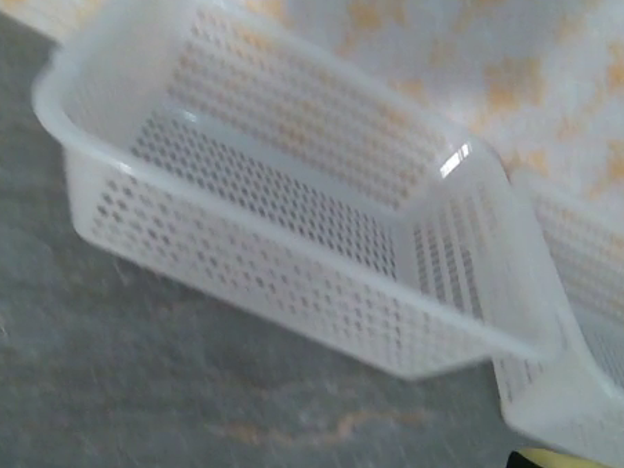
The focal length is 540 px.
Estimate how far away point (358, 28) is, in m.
0.46
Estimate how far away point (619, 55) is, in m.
0.44
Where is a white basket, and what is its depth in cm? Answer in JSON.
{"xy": [239, 163], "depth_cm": 48.9}
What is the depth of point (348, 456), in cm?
34.9
